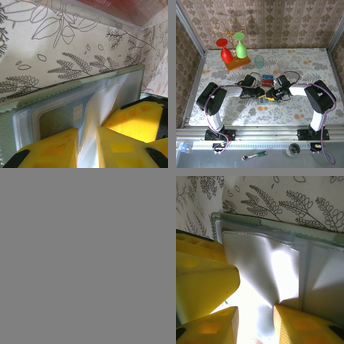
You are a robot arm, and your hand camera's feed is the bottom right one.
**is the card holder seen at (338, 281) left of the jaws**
No.

